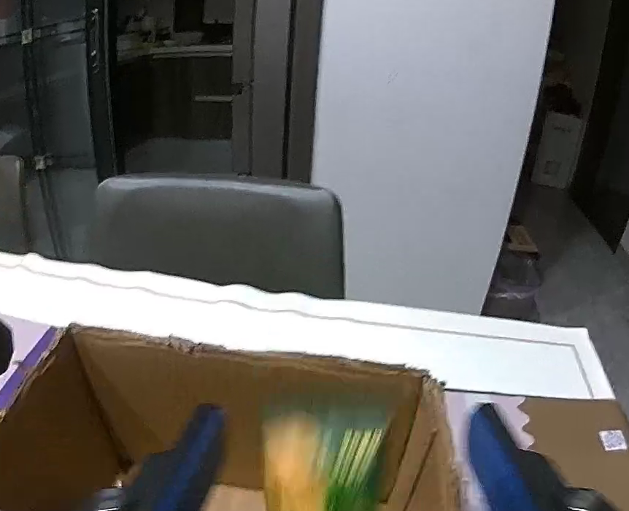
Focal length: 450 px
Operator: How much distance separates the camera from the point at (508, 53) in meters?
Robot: 1.03
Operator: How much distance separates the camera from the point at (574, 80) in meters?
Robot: 2.91
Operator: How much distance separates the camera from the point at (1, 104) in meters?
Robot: 1.44
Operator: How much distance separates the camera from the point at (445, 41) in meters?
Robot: 1.04
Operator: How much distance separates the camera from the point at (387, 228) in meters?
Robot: 1.34
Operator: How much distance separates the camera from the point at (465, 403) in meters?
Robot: 0.41
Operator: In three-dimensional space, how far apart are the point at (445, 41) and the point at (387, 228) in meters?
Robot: 0.58
